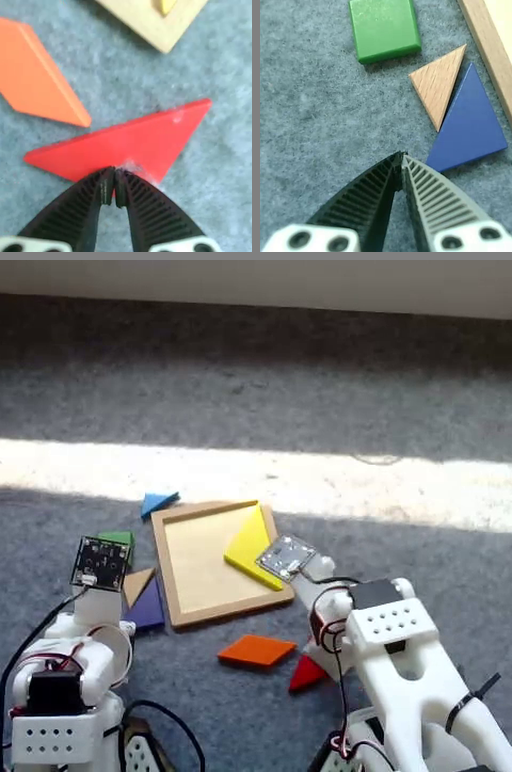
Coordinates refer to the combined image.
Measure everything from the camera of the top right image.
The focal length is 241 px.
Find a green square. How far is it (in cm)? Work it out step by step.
Location: (384, 26)
Edge pixels: (353, 32), (416, 20)
Span in the image = sqrt((416 - 353)**2 + (32 - 20)**2) = 64 px
Real span ~ 3.4 cm
Depth = focal length * real span / span in the image = 241 * 3.4 / 64 = 12.8 cm
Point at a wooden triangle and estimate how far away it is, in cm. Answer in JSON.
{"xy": [438, 88], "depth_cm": 12.4}
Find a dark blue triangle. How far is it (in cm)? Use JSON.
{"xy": [468, 126], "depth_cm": 12.0}
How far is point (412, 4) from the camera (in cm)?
13.0
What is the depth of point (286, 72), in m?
0.14
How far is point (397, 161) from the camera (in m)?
0.12
